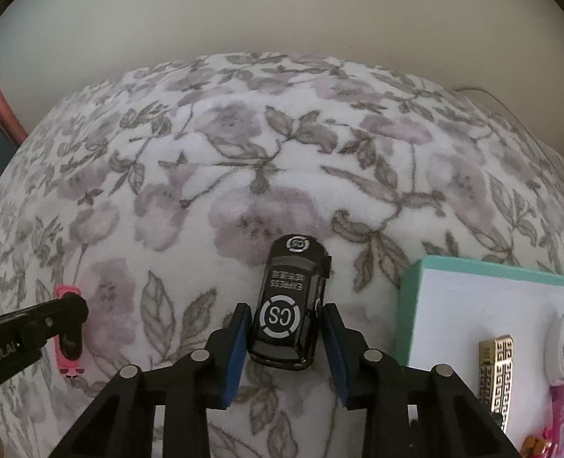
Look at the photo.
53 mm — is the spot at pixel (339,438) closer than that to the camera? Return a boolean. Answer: false
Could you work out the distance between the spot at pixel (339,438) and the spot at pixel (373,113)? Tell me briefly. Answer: Close to 258 mm.
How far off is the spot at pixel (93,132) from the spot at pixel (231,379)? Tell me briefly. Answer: Just about 369 mm.
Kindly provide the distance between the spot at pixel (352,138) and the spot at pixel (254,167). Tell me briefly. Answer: Roughly 85 mm in a straight line.
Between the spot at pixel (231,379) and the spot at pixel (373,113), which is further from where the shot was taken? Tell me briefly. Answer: It would be the spot at pixel (373,113).
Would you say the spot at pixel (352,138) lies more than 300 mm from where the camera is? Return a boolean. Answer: false
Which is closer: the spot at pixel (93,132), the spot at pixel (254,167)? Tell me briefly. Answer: Looks like the spot at pixel (254,167).
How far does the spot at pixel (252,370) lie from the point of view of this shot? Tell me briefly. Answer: 114 mm or so.
